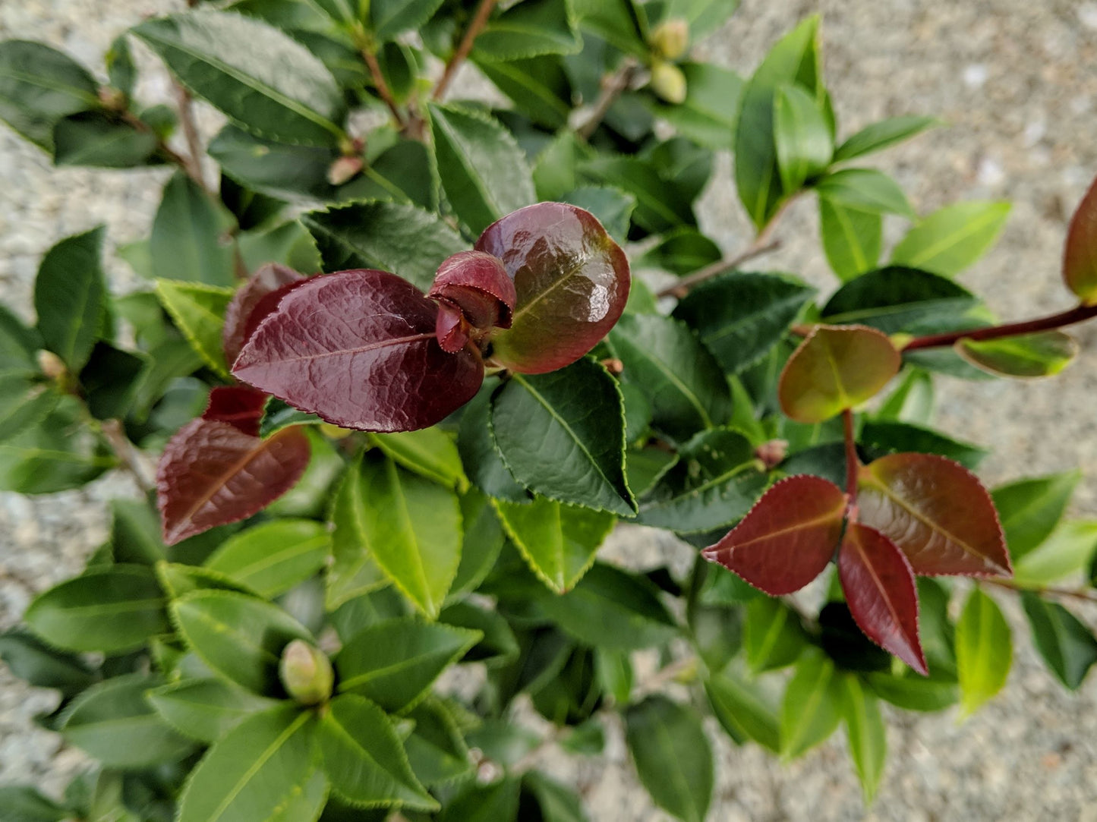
Q1. Tell me if the green leaf at (x=251, y=75) is beyond 26 inches from the camera. Reply YES or NO.
A1. NO.

Q2. Give me the range from the camera to the bronze-tinged leaf at (x=360, y=354).
A2. Approximately 8.5 inches.

Q3. please estimate depth for pixel (x=662, y=412)
A3. Approximately 12.5 inches.

Q4. What is the distance between the camera and the green flower bud at (x=305, y=673)?
A4. Approximately 11.8 inches.

